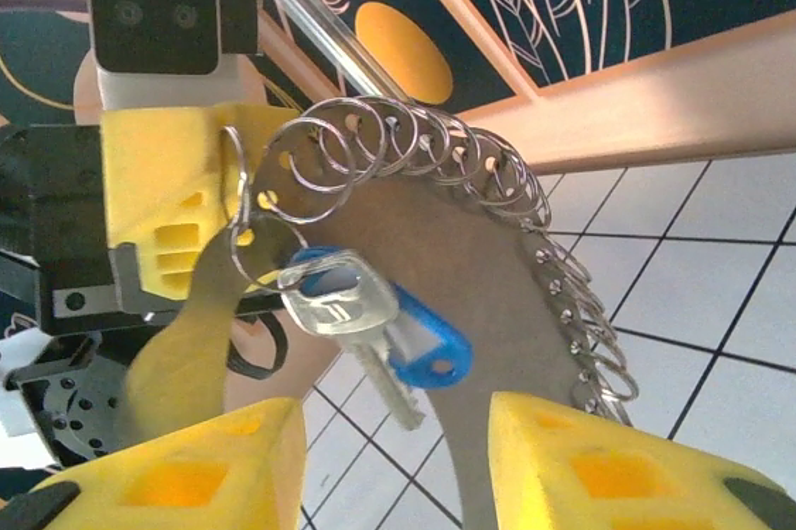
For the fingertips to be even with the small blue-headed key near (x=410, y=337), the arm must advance 0.037 meters.
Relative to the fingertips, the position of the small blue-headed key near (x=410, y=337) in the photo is higher.
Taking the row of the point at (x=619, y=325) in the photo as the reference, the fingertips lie below it.
